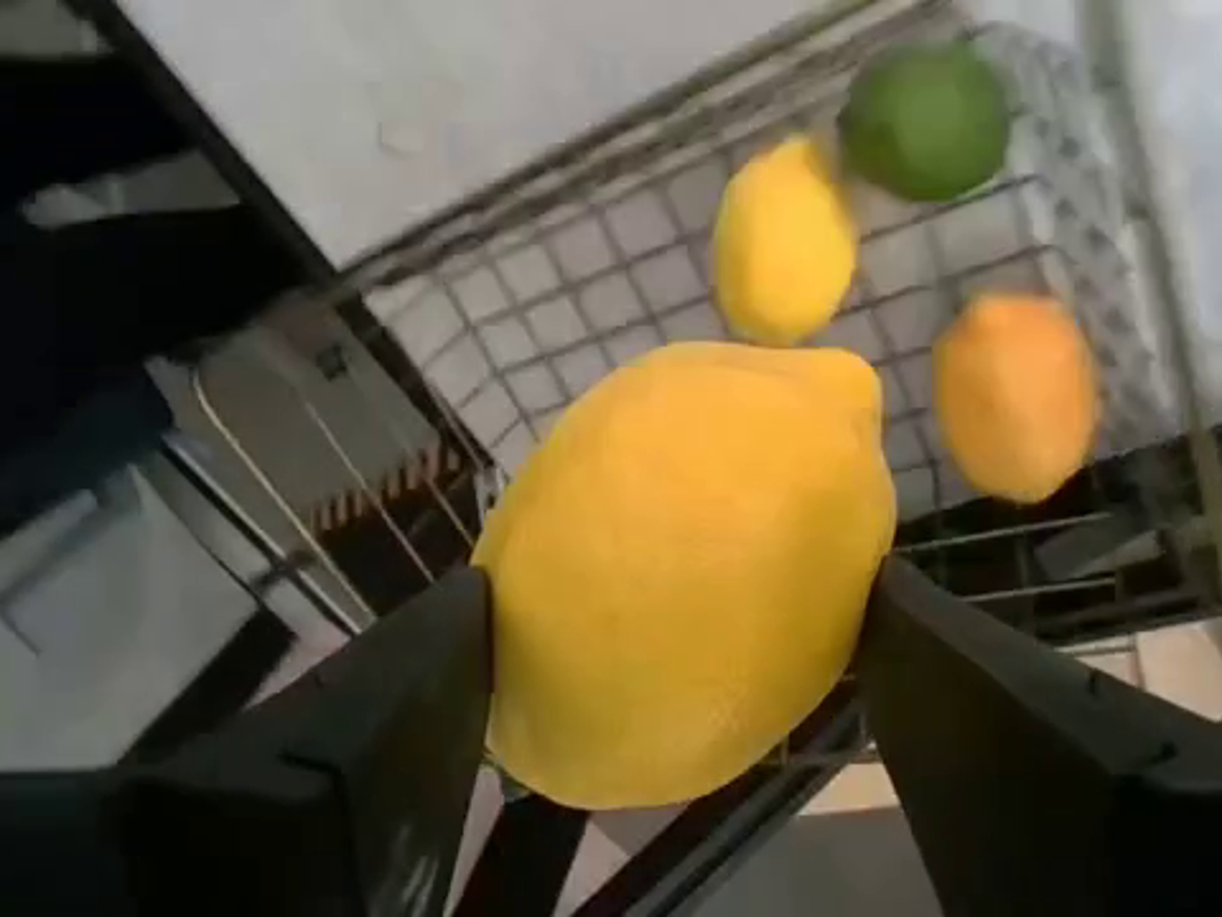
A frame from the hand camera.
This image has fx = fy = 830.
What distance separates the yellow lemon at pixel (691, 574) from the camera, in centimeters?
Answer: 9.5 centimeters
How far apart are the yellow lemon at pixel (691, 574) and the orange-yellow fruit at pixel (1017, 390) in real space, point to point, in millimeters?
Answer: 222 millimeters
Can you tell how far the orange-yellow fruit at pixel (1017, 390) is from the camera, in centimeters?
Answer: 27.2 centimeters
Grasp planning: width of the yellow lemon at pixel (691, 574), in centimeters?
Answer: 4.8 centimeters
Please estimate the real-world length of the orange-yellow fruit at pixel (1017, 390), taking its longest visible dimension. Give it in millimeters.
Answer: 74 millimeters
